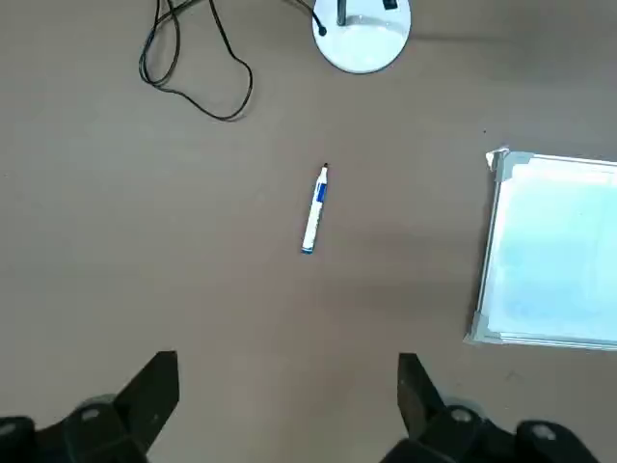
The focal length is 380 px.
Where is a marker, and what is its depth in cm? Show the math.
Location: (315, 209)
Edge pixels: (306, 253), (326, 163)
Size in pixels = sqrt((326 - 306)**2 + (253 - 163)**2) = 92 px
Real size ~ 13.5 cm
Distance = focal length * real size / size in pixels = 380 * 13.5 / 92 = 55.8 cm
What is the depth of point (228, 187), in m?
0.556
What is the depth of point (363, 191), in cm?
56.1
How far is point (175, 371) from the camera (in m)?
0.142
